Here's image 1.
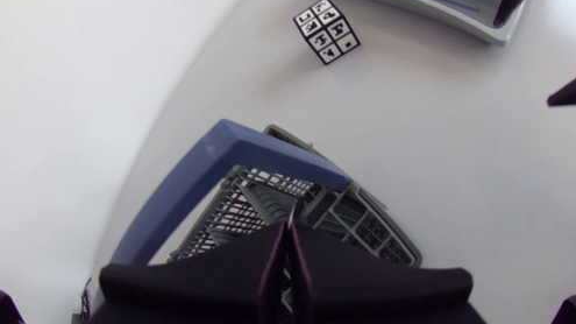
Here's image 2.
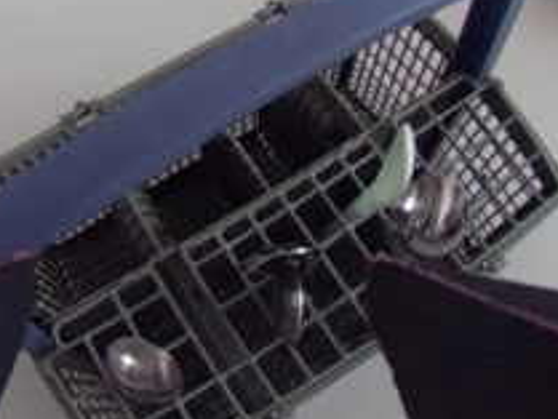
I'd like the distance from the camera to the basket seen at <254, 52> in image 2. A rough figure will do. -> The distance between the camera and the basket seen at <254, 52> in image 2 comes out to 145 millimetres.
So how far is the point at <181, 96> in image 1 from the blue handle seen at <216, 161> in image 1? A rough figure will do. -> In the real scene, the point at <181, 96> in image 1 and the blue handle seen at <216, 161> in image 1 are separated by 547 millimetres, point to point.
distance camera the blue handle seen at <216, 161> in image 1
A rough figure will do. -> Looking through the camera, the blue handle seen at <216, 161> in image 1 is about 89 millimetres away.
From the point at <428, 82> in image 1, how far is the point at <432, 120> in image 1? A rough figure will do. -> In the real scene, the point at <428, 82> in image 1 and the point at <432, 120> in image 1 are separated by 50 millimetres, point to point.
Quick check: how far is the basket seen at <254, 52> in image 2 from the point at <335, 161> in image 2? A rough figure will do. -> The basket seen at <254, 52> in image 2 and the point at <335, 161> in image 2 sit about 101 millimetres from each other.
